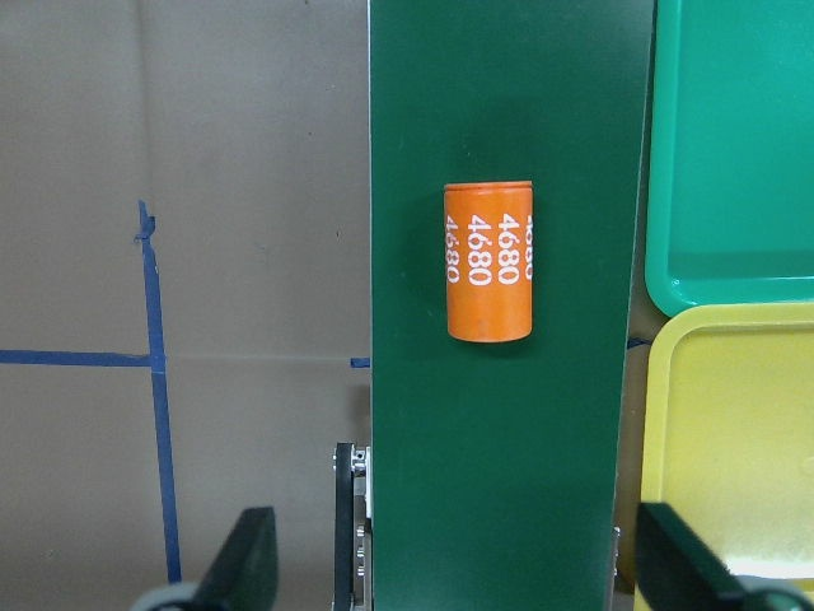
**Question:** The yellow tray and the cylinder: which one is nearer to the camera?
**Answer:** The cylinder.

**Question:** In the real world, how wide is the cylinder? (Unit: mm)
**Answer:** 45 millimetres.

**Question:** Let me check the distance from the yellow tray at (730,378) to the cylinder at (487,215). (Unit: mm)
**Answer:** 243 millimetres.

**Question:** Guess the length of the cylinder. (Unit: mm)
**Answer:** 83 millimetres.

